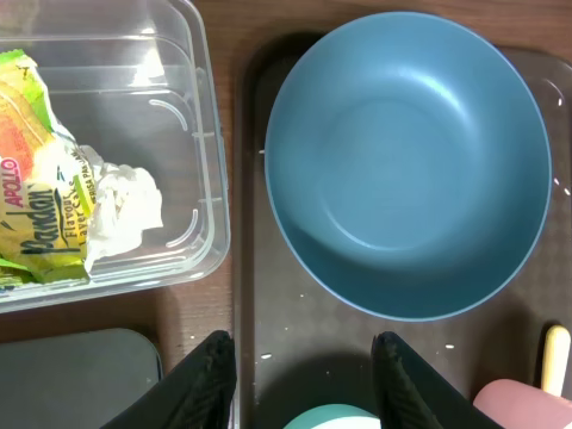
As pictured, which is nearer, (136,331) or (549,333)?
(136,331)

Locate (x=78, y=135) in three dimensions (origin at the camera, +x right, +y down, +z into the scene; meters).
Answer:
(-0.139, -0.053, 0.264)

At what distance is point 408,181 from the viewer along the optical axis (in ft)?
0.978

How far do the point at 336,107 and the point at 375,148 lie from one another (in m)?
0.043

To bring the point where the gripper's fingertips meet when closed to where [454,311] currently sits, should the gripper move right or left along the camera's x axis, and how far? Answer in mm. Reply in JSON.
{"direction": "right", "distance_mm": 106}

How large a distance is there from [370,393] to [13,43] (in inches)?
13.75

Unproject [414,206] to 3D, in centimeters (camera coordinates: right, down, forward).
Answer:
(10.0, -0.6, 29.8)

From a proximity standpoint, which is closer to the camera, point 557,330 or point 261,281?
point 261,281

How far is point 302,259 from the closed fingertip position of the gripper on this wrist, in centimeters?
14.2

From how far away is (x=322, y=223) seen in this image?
285 millimetres

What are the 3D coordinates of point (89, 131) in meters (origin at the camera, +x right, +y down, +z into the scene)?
(-0.132, -0.056, 0.265)

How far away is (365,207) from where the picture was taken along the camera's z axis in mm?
292

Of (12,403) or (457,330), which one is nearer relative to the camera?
(12,403)

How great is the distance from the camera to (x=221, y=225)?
275mm

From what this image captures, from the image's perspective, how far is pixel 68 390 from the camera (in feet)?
0.846

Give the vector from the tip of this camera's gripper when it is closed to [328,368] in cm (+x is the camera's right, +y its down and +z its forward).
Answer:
(2.8, 8.0, 19.0)

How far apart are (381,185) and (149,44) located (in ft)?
0.642

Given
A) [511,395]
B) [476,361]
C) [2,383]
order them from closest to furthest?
[2,383] → [511,395] → [476,361]

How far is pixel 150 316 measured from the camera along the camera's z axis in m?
0.270

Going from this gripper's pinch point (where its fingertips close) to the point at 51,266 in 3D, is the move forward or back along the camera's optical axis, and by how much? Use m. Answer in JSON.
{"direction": "forward", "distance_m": 0.090}

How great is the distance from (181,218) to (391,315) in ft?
0.507

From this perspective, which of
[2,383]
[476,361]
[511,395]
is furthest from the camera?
[476,361]

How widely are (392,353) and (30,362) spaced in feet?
0.873

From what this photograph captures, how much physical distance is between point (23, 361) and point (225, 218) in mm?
159

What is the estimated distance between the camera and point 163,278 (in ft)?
0.889

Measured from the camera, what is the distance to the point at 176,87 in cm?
27.4

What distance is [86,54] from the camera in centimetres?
26.7
